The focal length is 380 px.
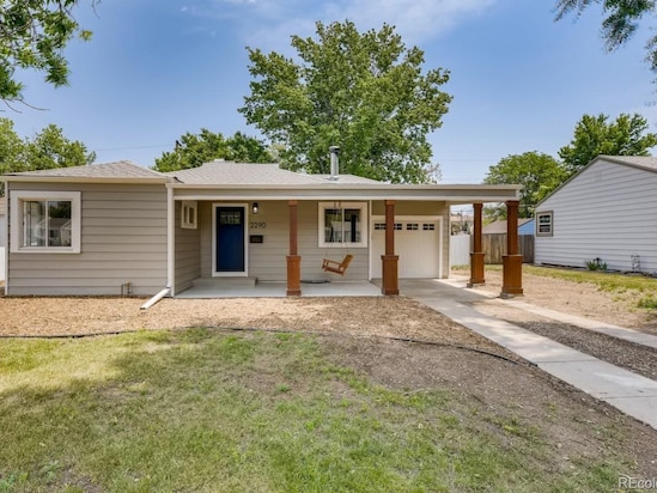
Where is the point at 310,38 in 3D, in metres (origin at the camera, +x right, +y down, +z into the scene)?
(-1.08, -12.29, 22.69)

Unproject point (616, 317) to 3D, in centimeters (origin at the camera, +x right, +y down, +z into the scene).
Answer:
(513, 127, 708)

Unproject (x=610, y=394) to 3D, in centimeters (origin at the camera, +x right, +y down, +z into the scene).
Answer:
(255, 134, 360)

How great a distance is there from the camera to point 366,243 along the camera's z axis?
11.1m

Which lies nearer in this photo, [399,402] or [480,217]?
[399,402]

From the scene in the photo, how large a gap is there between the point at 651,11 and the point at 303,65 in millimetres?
19678

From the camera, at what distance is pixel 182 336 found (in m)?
5.03

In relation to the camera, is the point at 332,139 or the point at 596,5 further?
the point at 332,139

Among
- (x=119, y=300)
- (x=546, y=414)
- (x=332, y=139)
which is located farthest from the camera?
(x=332, y=139)

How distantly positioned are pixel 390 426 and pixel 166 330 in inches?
144

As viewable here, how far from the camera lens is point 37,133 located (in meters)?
30.0

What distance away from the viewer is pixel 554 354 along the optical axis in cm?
473

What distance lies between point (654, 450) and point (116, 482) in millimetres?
3421

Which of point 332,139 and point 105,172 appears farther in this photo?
point 332,139

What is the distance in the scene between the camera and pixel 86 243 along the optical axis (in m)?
8.19

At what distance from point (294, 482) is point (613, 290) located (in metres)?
11.0

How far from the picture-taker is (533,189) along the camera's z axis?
125 ft

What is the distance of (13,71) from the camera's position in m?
5.52

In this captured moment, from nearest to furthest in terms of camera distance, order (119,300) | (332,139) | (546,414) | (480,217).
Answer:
(546,414)
(119,300)
(480,217)
(332,139)

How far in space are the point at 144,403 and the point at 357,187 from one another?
6.33m

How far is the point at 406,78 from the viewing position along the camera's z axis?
22.5 meters

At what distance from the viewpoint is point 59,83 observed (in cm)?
527

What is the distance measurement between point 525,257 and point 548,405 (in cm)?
1822
